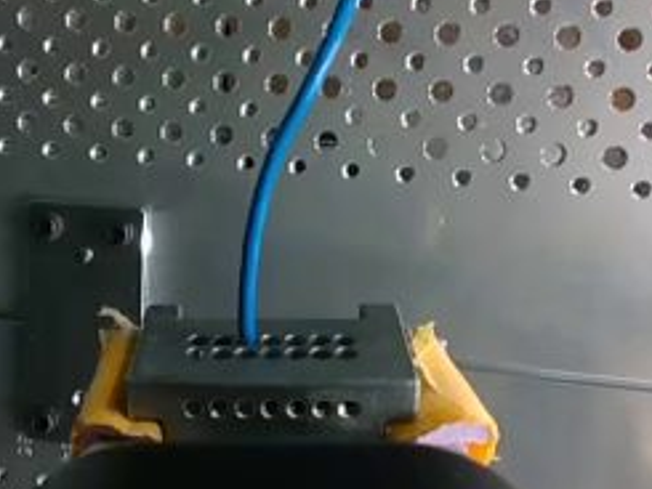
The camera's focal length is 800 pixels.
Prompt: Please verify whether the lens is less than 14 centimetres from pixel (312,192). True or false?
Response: False

